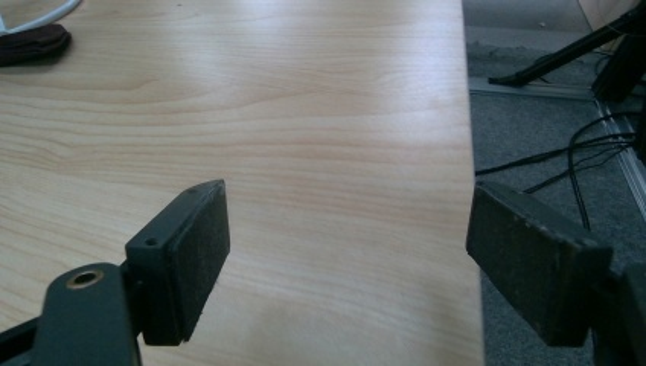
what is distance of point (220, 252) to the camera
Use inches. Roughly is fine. about 4 inches
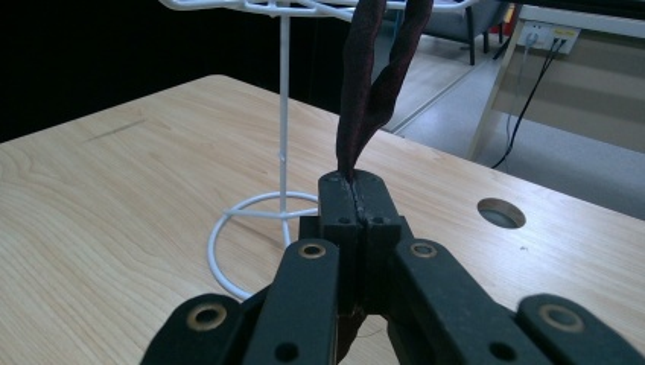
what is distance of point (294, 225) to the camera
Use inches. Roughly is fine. about 13 inches
